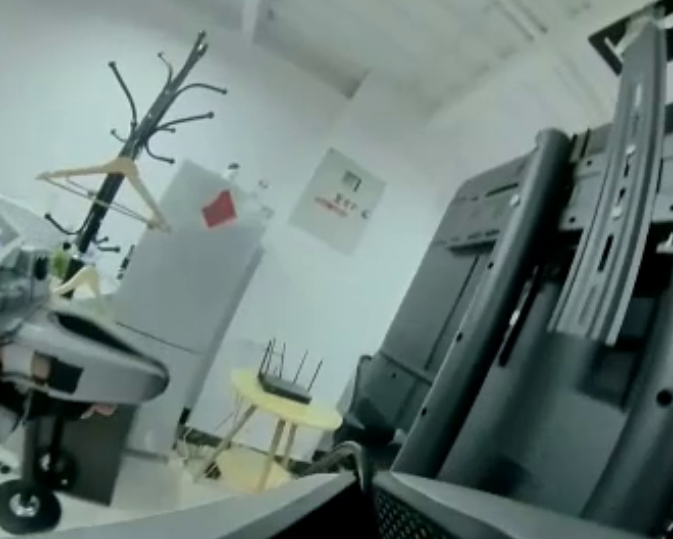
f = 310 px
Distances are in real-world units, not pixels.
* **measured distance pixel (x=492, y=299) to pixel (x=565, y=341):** 0.10m
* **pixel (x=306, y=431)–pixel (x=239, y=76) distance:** 2.59m
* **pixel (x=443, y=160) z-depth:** 2.37m
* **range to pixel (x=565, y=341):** 0.29m
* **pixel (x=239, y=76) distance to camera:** 2.09m
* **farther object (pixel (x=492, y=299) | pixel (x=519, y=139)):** pixel (x=519, y=139)
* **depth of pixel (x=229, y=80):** 2.07m
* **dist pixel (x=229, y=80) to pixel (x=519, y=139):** 2.13m
